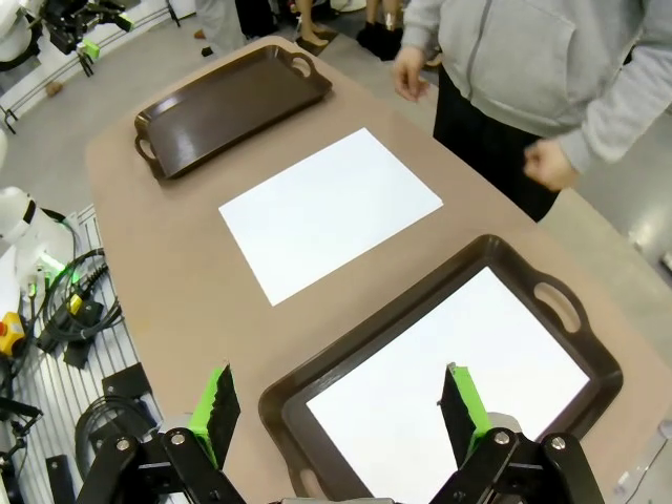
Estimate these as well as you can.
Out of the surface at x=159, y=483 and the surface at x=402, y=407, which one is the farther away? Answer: surface at x=402, y=407
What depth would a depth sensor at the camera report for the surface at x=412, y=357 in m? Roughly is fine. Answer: 0.45
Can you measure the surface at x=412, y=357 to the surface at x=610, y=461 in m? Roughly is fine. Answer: 0.31
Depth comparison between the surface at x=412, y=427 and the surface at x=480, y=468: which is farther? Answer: surface at x=412, y=427
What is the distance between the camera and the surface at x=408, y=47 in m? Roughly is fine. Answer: 0.64
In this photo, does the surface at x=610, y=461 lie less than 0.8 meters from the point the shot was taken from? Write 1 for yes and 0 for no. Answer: 1
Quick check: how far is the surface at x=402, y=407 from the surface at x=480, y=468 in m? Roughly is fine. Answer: 0.37
